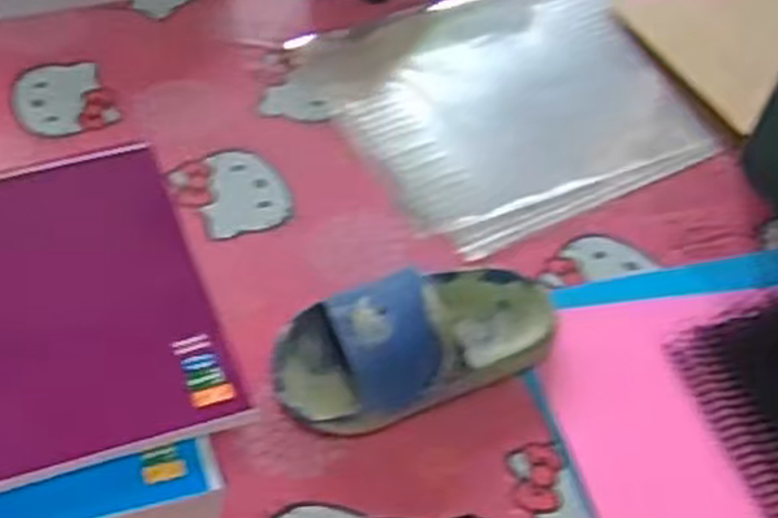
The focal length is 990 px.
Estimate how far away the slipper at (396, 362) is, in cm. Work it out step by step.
Opposite edges: (275, 398), (547, 288)
Actual size parallel to the image plane ≈ 17.2 cm
Size in the image = √((547 - 275)² + (398 - 288)²) = 293 px
Depth = focal length · actual size / size in the image = 990 · 17.2 / 293 = 58.1 cm
